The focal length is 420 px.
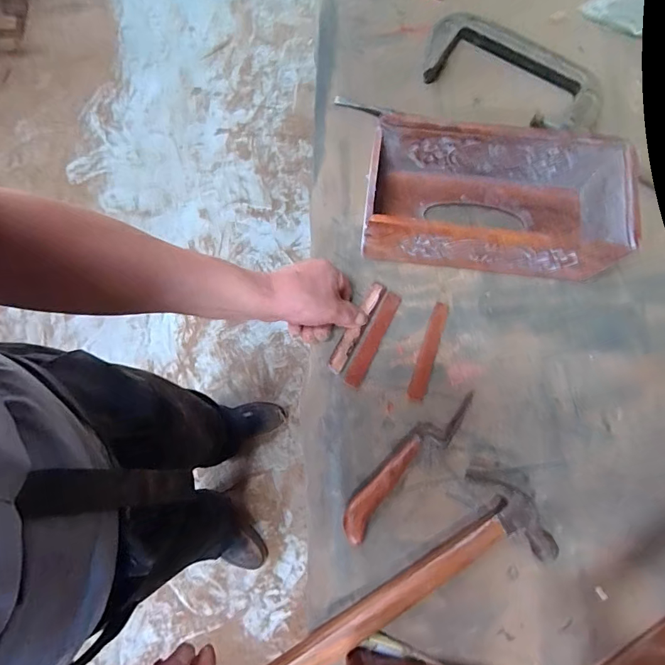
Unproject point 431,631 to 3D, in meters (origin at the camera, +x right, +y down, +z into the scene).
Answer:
(0.099, 0.299, 0.420)

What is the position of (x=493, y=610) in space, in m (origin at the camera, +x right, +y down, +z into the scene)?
(0.164, 0.282, 0.427)

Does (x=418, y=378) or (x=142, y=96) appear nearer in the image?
(x=418, y=378)

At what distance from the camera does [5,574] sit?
0.730 ft

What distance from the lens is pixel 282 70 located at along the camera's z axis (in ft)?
4.971

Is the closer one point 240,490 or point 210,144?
point 240,490

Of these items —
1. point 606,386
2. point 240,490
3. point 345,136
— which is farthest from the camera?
point 240,490

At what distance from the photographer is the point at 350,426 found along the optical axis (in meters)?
0.457

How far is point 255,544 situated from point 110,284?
1.034 metres

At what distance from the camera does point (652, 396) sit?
1.538 feet

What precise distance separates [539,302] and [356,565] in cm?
35.5

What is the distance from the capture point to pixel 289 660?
0.398 m

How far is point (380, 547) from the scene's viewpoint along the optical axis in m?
0.433

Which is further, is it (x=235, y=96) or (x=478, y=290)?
(x=235, y=96)

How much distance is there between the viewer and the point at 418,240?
444 mm

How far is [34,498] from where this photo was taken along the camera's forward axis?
0.282 metres

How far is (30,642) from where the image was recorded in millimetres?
275

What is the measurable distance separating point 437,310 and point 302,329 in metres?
0.158

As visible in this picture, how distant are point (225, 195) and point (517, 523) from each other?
1.315 meters

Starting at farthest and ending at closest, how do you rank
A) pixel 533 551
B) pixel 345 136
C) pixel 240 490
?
pixel 240 490
pixel 345 136
pixel 533 551

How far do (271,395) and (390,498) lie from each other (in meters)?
0.847

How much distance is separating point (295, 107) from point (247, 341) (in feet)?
2.784

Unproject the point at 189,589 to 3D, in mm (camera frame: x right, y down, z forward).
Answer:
(-390, 704, 1143)
